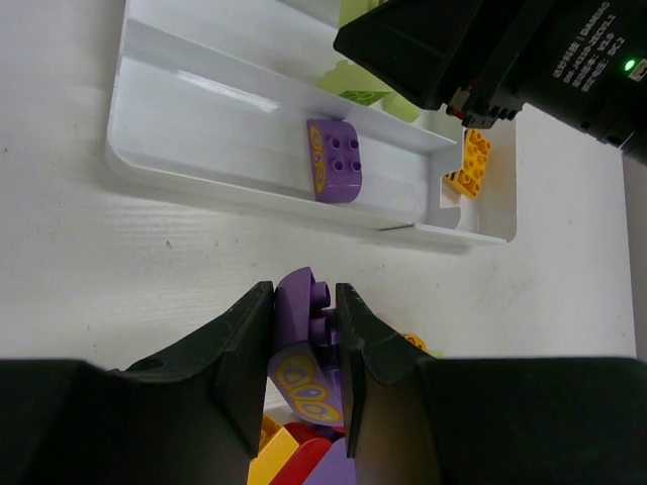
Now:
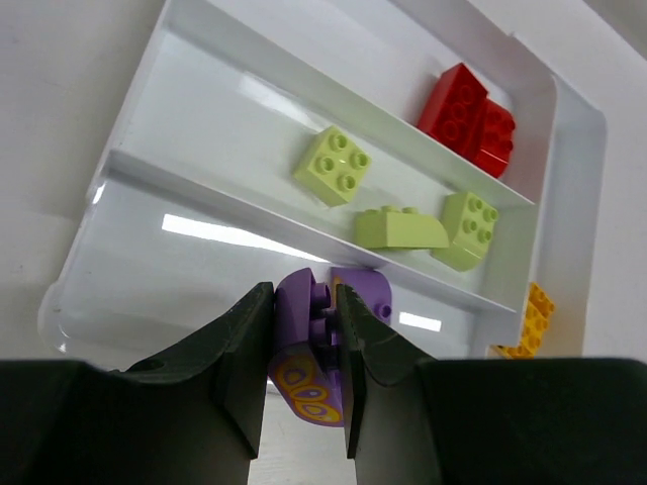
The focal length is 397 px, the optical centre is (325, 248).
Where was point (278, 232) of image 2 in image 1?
[260, 92]
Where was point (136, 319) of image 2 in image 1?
[168, 163]
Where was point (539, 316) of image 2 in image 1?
[479, 153]
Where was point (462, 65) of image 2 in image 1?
out of view
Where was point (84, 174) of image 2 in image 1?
[104, 54]
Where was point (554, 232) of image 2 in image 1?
hidden
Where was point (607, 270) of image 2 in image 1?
[536, 124]
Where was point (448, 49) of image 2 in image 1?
out of view
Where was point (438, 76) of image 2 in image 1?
out of view
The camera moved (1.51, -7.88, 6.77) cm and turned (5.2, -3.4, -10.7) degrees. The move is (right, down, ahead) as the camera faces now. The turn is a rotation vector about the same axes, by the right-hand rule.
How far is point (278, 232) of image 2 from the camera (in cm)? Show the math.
In image 1: (260, 92)
Lens distortion: small
Corrected for the turn = (260, 92) rotated by (-5.2, 3.4, 10.7) degrees = (311, 126)
Disparity in y = 126 - 232 = -106 px
Pixels from centre = 126 - 248 = -122 px
Depth = (focal length · move down - pixels from centre · move ahead) / disparity = (397 · (-7.88) - (-122) · 6.77) / (-106) = (-3128.36 - (-825.94)) / (-106) = -2302.42 / (-106) = 21.7 cm
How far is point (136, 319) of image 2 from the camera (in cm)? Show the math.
In image 1: (168, 163)
Lens distortion: small
Corrected for the turn = (168, 163) rotated by (-5.2, 3.4, 10.7) degrees = (211, 177)
Disparity in y = 177 - 319 = -142 px
Pixels from centre = 177 - 248 = -71 px
Depth = (focal length · move down - pixels from centre · move ahead) / disparity = (397 · (-7.88) - (-71) · 6.77) / (-142) = (-3128.36 - (-480.67)) / (-142) = -2647.69 / (-142) = 18.6 cm
